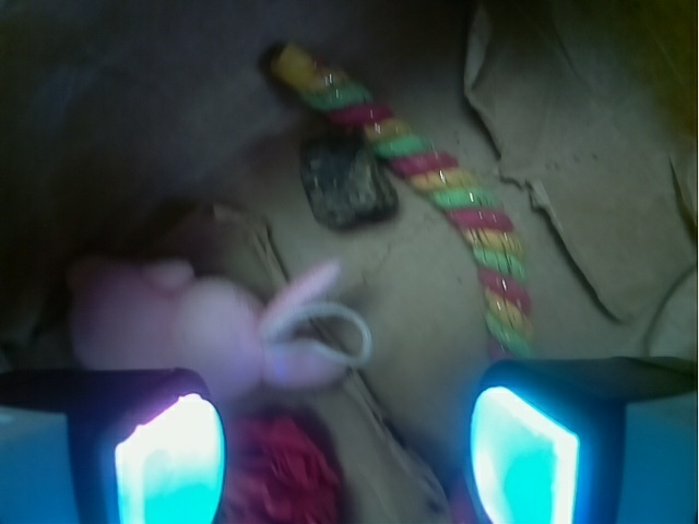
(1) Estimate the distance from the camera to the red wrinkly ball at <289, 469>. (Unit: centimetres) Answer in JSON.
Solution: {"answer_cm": 12.1}
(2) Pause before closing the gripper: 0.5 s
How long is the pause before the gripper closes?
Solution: The pause is 0.5 s.
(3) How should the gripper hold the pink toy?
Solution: Close gently around its body, keeping clear of the thin pale loop.
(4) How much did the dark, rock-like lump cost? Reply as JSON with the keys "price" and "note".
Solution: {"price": null, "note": "The price can't be told from the photo."}
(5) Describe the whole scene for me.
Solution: Several objects lie on a dim, brownish surface with torn, papery edges, including a pink toy, a dark rock-like lump, a twisted striped stick and something red and wrinkled. Two gripper fingers with bright bluish glowing faces reach in from the bottom of the view.
